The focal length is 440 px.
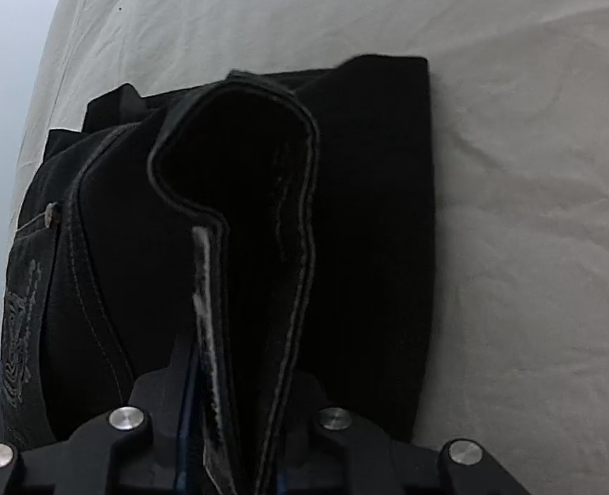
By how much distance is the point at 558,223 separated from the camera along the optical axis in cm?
11.6

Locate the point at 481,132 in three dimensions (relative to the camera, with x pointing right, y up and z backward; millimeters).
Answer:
(60, 36, -134)

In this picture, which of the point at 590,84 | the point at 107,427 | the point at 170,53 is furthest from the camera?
the point at 170,53

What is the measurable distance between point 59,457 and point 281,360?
0.172ft

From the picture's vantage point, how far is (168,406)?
8.7cm

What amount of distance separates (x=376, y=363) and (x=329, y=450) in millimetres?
59

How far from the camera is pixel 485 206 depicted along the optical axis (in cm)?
13.2

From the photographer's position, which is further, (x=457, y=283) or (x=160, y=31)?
(x=160, y=31)

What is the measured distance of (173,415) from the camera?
0.084m

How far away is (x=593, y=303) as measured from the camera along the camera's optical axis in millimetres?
106

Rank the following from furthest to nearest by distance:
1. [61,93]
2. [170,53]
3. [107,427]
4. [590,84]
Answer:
[61,93], [170,53], [590,84], [107,427]

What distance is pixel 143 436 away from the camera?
0.078 m

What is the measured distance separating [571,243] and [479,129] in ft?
0.159

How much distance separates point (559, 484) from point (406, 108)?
13.0cm

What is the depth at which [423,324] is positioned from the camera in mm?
135

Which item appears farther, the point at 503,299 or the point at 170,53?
the point at 170,53

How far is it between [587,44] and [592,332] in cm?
8.7

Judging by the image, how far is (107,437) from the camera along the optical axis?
0.241 ft

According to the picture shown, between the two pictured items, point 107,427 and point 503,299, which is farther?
point 503,299

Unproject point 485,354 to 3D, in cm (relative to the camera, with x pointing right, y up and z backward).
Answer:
(5.7, -3.4, -12.7)

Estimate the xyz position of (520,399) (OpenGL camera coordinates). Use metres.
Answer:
(0.067, -0.047, -0.116)

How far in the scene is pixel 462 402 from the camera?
5.06 inches
